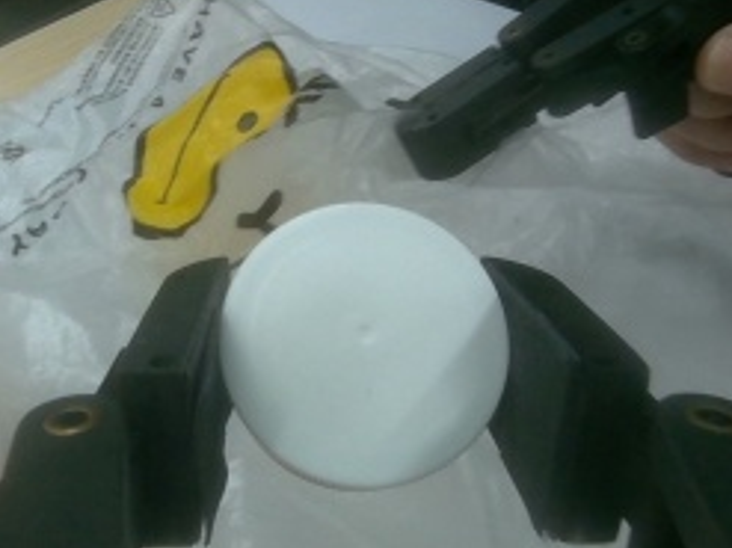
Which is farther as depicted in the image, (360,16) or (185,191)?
(360,16)

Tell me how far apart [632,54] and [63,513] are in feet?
0.60

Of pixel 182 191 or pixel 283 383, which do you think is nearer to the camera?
pixel 283 383

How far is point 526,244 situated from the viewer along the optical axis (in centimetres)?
35.6

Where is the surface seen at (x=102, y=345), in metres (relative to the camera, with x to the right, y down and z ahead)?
(-0.117, 0.031, 0.273)

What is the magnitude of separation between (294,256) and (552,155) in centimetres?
35.9

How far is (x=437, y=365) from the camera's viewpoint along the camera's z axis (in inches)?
3.02

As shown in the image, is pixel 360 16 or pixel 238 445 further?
pixel 360 16

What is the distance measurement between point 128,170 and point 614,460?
32.7 centimetres

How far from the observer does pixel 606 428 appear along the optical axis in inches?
2.82

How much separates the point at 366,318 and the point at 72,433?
35mm

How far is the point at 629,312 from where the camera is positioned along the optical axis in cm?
33.3

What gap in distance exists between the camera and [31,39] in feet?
1.47

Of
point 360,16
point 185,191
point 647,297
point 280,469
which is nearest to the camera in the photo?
point 280,469

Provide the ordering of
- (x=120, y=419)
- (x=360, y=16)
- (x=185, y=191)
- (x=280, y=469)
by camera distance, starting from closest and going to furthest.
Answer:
(x=120, y=419), (x=280, y=469), (x=185, y=191), (x=360, y=16)

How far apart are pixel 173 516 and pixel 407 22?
1.608ft

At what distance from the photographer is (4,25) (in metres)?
1.59

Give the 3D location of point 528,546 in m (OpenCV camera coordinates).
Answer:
(0.060, 0.102, 0.249)

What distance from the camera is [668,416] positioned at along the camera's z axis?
0.07 meters

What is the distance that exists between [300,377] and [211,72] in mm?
353

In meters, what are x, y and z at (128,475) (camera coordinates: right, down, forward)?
(-0.023, 0.019, 0.059)

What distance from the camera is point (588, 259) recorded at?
354mm

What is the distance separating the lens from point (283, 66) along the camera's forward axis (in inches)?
11.55
